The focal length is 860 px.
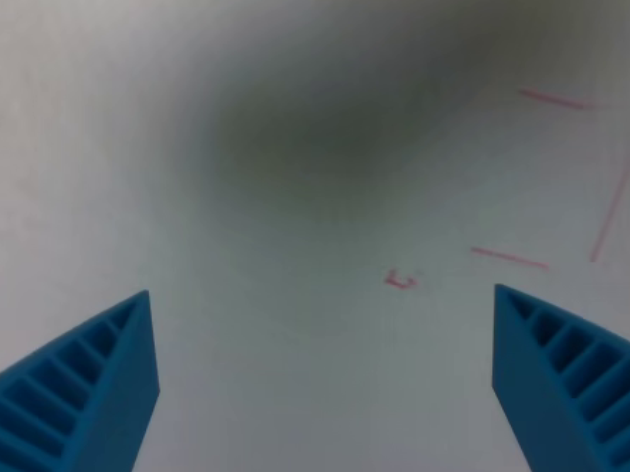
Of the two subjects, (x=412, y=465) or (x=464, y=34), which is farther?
(x=412, y=465)

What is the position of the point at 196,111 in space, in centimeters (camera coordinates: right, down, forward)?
(-4.6, -4.8, 33.3)

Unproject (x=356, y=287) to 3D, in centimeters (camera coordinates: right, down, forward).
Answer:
(1.8, 2.1, 35.9)

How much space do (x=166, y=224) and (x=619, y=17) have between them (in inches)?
7.47

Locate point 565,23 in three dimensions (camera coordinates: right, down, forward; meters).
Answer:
(0.092, -0.079, 0.323)

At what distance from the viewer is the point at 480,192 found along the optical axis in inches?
13.56

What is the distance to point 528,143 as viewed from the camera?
338 mm

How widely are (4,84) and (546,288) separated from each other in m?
0.229

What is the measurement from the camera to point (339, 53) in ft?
1.068

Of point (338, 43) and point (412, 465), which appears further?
point (412, 465)

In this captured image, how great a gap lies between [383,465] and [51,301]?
0.163 metres

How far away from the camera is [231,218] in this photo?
34.8 cm

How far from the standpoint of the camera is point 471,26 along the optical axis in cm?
32.3

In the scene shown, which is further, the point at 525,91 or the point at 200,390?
the point at 200,390

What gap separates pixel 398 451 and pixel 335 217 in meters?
0.115

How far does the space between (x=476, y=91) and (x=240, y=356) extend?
14.7 cm

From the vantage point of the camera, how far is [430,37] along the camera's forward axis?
32.4 centimetres

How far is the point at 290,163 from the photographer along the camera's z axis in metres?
0.340

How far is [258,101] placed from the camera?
331mm

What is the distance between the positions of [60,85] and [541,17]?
7.13 inches

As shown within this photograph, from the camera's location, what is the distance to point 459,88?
1.084 ft
